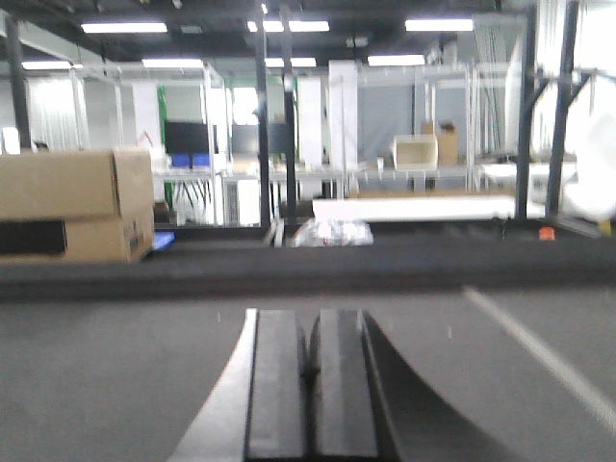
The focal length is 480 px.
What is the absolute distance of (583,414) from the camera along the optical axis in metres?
0.537

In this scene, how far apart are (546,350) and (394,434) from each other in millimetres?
730

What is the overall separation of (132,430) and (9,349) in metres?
0.381

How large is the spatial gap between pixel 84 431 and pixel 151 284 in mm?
453

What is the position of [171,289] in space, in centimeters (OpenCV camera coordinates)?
(-28.0, 15.1, 97.8)

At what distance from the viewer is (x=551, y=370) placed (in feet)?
2.108

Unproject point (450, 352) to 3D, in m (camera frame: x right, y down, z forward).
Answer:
(0.208, 0.200, 0.699)

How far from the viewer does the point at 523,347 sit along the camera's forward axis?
2.337ft

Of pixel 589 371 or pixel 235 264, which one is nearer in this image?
pixel 589 371

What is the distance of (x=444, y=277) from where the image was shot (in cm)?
100.2

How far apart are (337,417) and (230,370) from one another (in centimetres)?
2.4

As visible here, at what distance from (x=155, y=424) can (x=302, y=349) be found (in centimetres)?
52.5

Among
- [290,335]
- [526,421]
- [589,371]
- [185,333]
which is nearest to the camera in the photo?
[290,335]

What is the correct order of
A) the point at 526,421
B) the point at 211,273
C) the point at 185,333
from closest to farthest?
the point at 526,421 < the point at 185,333 < the point at 211,273

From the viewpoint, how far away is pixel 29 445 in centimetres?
52.2

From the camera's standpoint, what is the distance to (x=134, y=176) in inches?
42.13

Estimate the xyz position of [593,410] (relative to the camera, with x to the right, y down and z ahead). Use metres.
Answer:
(0.323, 0.222, 0.545)

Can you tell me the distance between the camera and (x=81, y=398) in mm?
611

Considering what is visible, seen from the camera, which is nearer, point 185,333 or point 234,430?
point 234,430

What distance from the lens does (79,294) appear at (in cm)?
99.4

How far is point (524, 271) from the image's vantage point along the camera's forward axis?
1004mm

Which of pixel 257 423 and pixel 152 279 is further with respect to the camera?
pixel 152 279

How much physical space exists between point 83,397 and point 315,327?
621 millimetres
